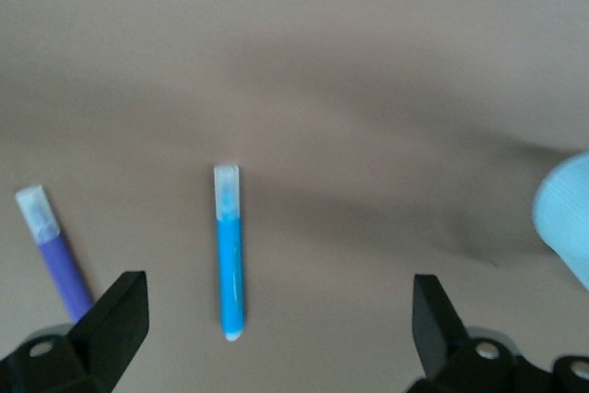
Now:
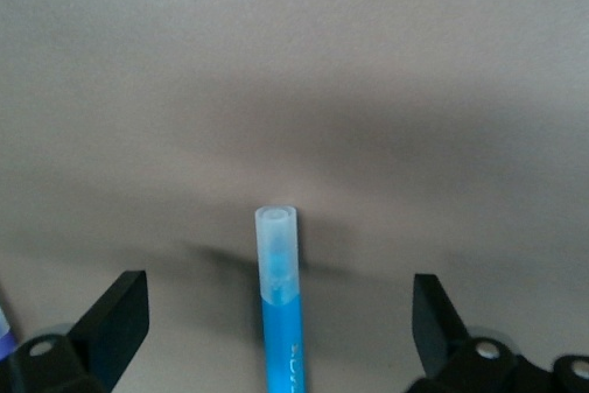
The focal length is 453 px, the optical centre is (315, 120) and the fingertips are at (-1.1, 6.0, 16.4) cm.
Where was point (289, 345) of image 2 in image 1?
[232, 248]
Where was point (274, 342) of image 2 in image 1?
[224, 245]
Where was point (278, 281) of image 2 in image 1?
[226, 208]
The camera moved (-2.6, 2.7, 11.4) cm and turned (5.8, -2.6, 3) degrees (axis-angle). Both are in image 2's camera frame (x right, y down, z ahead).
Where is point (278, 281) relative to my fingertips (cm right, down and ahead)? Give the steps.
Same point in image 1: (226, 208)
Lens distortion: small
With the camera's turn undone = (226, 208) rotated by (-5.8, 2.6, -3) degrees = (251, 260)
Disparity in x = 251 − 278 = -27 px
Pixels from centre = 251 − 315 = -64 px
Depth = (focal length × move right − pixels from centre × move ahead) ÷ disparity = (453 × (-2.6) − (-64) × 11.4) ÷ (-27) = (-1177.8 − (-729.6)) ÷ (-27) = -448.2 ÷ (-27) = 16.6 cm
Right of the camera = (x − centre x) × depth ÷ focal length = (278 − 315) × 16.6 ÷ 453 = -1.4 cm
Down from the camera = (y − centre y) × depth ÷ focal length = (281 − 120) × 16.6 ÷ 453 = 5.9 cm
Offset = (right, down, depth) − fingertips = (-1.4, 5.9, 16.6) − (-1.1, 6.0, 16.4) = (-0.3, -0.1, 0.2) cm
Would closing now pinch that exact spot? yes
